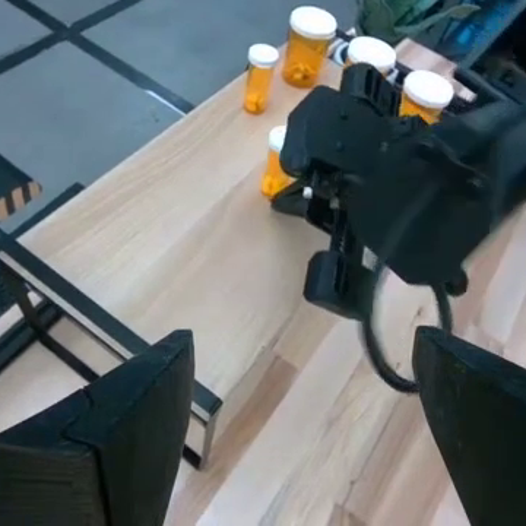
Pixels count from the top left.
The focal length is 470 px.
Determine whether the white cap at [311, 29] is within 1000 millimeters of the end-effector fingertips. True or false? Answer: true
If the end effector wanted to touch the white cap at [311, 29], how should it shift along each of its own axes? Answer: right 37 millimeters, then up 116 millimeters, then forward 404 millimeters
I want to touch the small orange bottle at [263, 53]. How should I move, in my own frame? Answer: left 9 millimeters, then up 92 millimeters, then forward 366 millimeters
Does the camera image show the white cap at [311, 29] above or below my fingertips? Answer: above
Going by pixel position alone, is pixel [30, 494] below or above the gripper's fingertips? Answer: below
